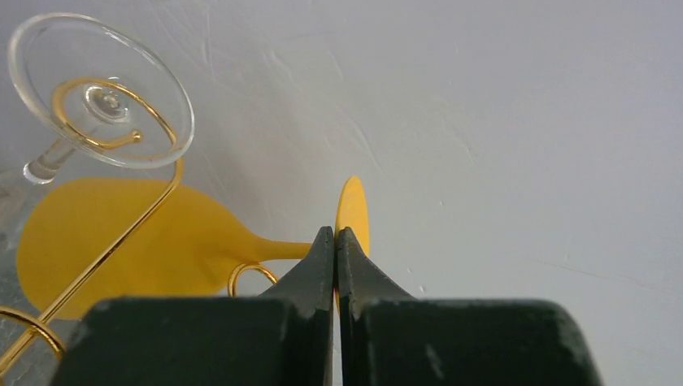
What's the range from the camera to point (x=41, y=190)? [cm] Round it.
Answer:
36cm
Which object has the greater depth, point (x=250, y=71) or point (x=201, y=223)?
Answer:
Point (x=250, y=71)
Depth of point (x=373, y=100) from the viewer? [cm] Round it.
Answer:
27cm
Using depth, how far is point (x=250, y=71) from point (x=201, y=223)? [cm] Round it.
Answer:
15cm
Please give distance of point (x=504, y=250) from point (x=634, y=19). [cm] Round it.
Answer:
17cm
What's the range from the camera to point (x=634, y=19)? [cm] Round it.
Answer:
21cm
Looking at this photo, what's the depth of point (x=515, y=49)? [cm] Round it.
Answer:
23cm
Estimate the distance from the camera to point (x=504, y=250). [cm] Round it.
Answer:
28cm
